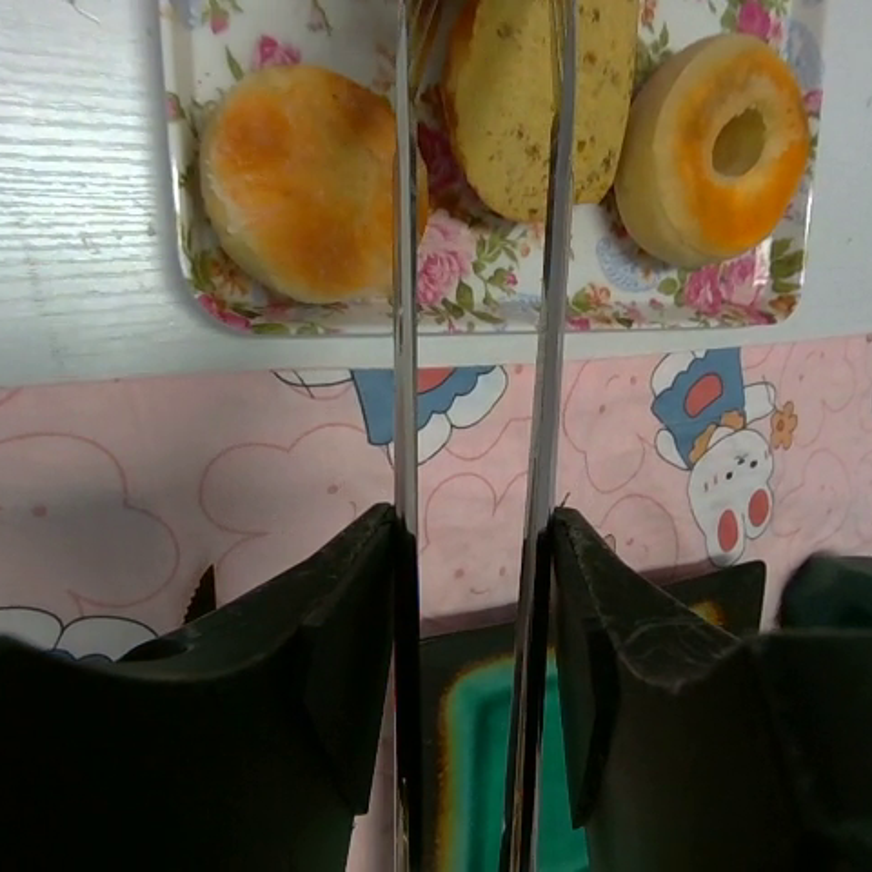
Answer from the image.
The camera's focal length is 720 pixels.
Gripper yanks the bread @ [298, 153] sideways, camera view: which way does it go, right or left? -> right
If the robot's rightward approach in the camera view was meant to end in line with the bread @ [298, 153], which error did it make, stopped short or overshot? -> overshot
